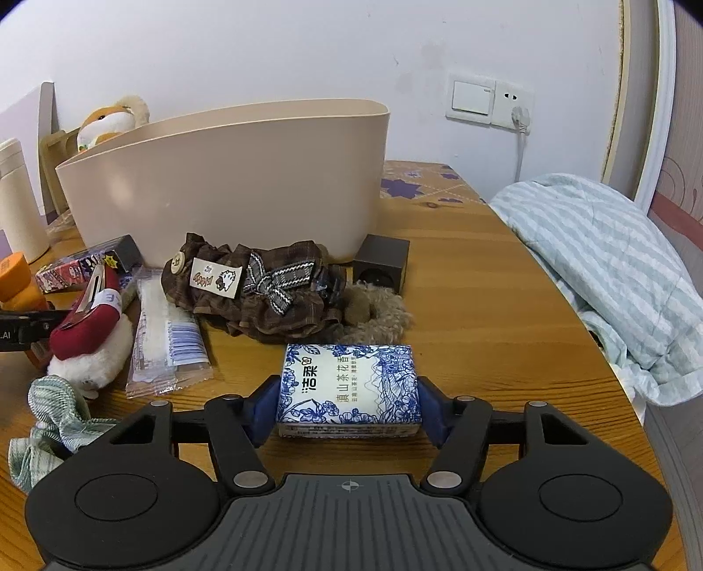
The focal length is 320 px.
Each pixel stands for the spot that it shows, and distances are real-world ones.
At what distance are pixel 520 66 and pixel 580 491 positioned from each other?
2.114ft

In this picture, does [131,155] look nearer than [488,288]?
Yes

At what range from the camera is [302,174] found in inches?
7.73

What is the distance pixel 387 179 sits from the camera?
0.446 meters

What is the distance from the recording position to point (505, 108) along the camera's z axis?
46.1cm

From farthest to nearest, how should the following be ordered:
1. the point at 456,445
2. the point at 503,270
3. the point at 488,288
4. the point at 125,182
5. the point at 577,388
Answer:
the point at 503,270 > the point at 488,288 > the point at 125,182 > the point at 577,388 > the point at 456,445

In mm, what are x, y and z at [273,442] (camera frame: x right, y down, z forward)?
(-37, 65, 145)

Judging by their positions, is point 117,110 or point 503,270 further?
point 117,110

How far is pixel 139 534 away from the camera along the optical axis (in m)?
0.036

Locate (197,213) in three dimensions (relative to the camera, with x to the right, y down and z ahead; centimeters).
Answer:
(-10.9, -6.8, 21.0)

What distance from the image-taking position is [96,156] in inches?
6.56

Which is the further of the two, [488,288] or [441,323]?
[488,288]

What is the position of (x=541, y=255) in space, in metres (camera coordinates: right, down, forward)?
(0.226, -0.061, 0.336)

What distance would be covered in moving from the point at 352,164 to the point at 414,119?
38.8 cm

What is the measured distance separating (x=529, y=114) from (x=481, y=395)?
539 mm

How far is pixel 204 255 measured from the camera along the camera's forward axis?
0.190 metres

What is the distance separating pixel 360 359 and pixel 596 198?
44.9cm

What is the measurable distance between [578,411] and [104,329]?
282 mm

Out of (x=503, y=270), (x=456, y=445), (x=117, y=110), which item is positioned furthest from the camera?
(x=117, y=110)

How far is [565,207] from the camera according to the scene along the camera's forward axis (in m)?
0.358

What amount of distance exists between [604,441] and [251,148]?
0.275 metres

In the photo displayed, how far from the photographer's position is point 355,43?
0.401 meters

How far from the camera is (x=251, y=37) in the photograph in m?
0.381
